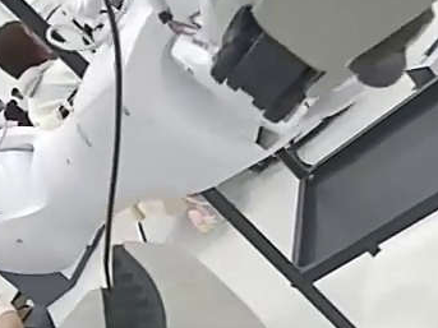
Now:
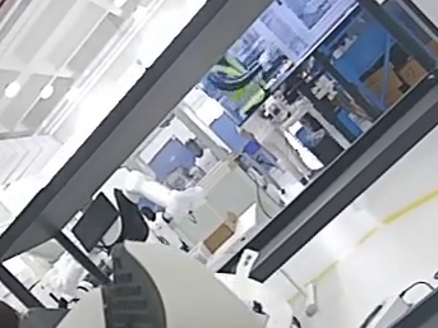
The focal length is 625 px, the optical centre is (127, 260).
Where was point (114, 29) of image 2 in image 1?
out of view
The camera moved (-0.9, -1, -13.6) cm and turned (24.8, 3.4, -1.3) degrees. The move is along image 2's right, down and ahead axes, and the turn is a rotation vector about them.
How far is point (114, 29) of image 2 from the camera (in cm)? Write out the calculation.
Match in image 1: out of view, so can't triangulate
Depth ≈ 569.3 cm
